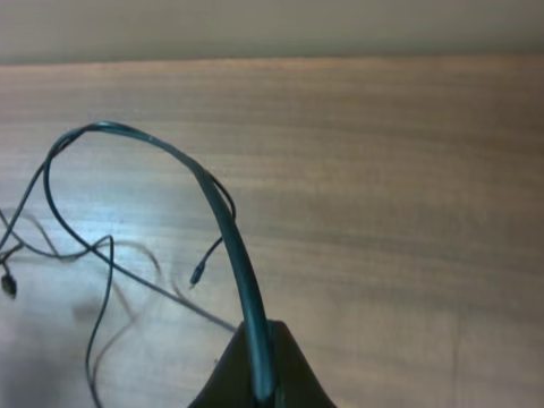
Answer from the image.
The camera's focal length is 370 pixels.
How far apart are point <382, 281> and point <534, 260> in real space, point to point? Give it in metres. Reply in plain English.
Straight-line distance, point <382, 281> to point <534, 260>: 0.136 metres.

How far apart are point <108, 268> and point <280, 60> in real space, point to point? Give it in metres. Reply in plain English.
Straight-line distance, point <108, 268> to point <280, 60>: 0.321 metres.

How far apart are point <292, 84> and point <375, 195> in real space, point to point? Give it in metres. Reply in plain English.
Straight-line distance, point <292, 84> to point <375, 195>: 0.171 metres.

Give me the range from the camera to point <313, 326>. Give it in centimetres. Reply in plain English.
Along the camera's viewing axis, point <313, 326> is 34.6 centimetres out.

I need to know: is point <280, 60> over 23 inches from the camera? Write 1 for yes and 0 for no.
0

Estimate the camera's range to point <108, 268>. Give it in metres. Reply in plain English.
In this image, the depth of point <108, 268> is roughly 0.402 metres.

